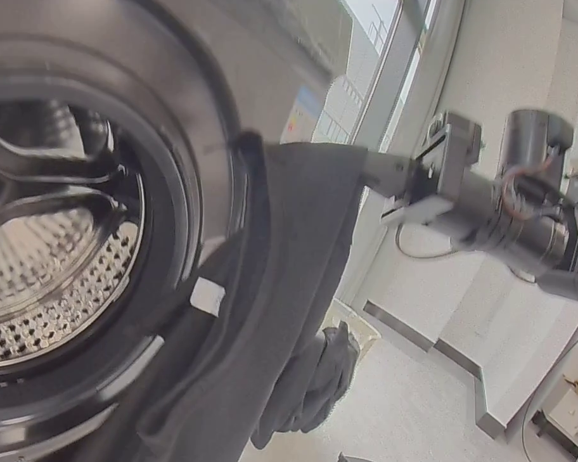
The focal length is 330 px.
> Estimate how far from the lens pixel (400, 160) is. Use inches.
9.2 inches
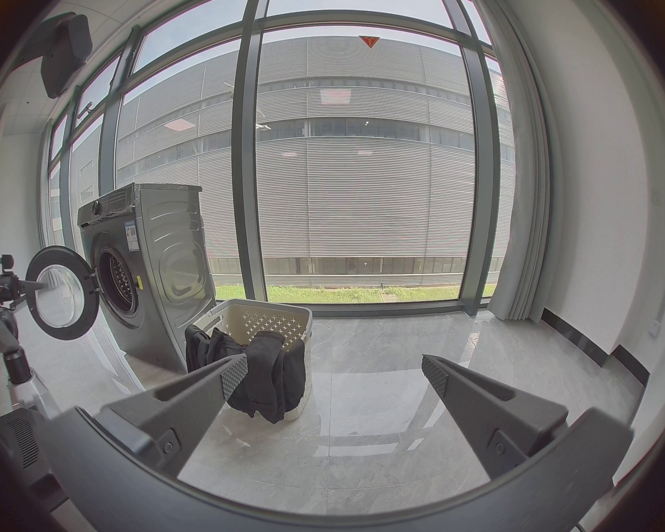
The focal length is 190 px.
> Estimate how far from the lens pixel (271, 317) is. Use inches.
27.3 inches
